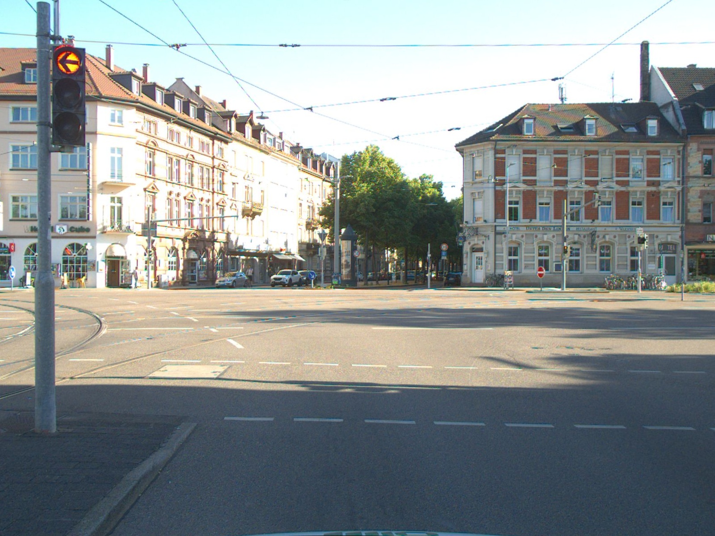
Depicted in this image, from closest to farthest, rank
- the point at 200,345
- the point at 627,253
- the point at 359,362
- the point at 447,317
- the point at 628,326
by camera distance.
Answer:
the point at 359,362 < the point at 200,345 < the point at 628,326 < the point at 447,317 < the point at 627,253

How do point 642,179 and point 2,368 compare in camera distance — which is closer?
point 2,368

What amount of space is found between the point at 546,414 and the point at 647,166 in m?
56.1

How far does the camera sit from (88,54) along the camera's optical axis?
613 centimetres

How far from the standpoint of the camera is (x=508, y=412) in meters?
7.62

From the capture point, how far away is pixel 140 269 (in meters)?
59.4

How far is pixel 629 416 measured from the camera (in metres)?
7.57

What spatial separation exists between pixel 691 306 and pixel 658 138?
3682cm

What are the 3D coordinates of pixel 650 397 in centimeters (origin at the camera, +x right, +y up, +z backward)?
(347, -146, -863)

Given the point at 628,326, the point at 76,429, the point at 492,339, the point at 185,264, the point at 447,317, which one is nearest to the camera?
the point at 76,429

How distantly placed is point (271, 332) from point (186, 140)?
5581 cm

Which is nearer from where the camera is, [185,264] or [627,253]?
[627,253]

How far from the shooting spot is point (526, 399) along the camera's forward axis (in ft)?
27.3

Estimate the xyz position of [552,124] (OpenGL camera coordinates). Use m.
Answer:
(16.16, 11.35, -60.20)

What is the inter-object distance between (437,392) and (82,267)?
5913 cm

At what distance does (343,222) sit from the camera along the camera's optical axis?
69707 millimetres

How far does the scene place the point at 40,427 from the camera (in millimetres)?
6222

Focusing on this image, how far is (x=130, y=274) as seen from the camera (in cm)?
5779

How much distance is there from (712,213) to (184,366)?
5815 centimetres

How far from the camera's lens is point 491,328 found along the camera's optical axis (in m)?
17.4

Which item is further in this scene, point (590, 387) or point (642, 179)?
point (642, 179)

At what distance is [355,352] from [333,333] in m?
3.04

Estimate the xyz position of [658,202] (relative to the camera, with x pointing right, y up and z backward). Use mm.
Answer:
(24254, 5061, -58612)
